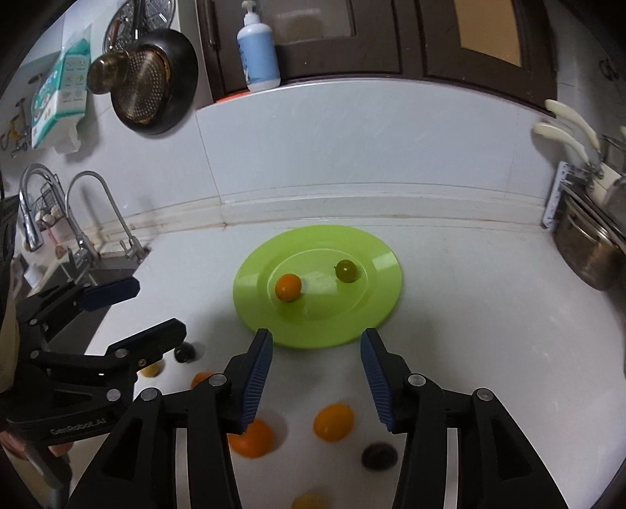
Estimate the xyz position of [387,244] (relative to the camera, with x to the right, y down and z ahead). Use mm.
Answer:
(112, -38, 365)

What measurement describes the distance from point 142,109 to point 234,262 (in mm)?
345

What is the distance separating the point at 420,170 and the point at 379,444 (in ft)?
1.322

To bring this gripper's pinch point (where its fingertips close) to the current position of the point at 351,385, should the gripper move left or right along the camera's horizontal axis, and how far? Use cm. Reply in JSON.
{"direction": "right", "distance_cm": 3.3}

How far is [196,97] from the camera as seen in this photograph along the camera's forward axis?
1.027 feet

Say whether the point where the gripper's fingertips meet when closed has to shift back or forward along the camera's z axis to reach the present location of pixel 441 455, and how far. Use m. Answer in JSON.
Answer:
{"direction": "back", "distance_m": 0.087}

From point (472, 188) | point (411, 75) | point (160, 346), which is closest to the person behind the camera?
point (160, 346)

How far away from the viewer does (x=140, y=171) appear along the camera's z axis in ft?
1.333

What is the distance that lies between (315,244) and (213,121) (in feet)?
0.946

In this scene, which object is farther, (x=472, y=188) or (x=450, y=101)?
(x=472, y=188)

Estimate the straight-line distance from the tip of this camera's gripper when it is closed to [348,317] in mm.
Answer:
139

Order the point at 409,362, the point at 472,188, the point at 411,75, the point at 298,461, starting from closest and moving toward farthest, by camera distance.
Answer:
the point at 298,461 → the point at 409,362 → the point at 411,75 → the point at 472,188

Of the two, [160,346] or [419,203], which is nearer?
[160,346]

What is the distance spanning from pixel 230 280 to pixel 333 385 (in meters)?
0.218

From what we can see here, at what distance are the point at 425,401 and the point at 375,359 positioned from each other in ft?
0.104

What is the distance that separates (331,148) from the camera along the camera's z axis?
1.197 ft

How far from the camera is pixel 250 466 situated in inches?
6.23

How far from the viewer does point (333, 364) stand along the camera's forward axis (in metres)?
0.233

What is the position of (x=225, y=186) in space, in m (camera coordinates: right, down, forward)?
(-0.179, -0.162, 0.430)

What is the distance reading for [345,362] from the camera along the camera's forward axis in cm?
23.3

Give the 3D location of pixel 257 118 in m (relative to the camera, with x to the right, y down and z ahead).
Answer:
(-0.098, -0.250, 0.335)

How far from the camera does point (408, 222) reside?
406 millimetres

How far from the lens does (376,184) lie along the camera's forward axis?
1.308 feet

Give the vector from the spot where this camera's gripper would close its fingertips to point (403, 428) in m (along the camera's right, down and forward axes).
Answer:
(0.028, 0.016, -0.066)

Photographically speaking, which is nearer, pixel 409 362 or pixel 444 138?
pixel 409 362

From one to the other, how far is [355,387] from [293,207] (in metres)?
0.329

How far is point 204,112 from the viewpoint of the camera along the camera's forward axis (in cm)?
32.6
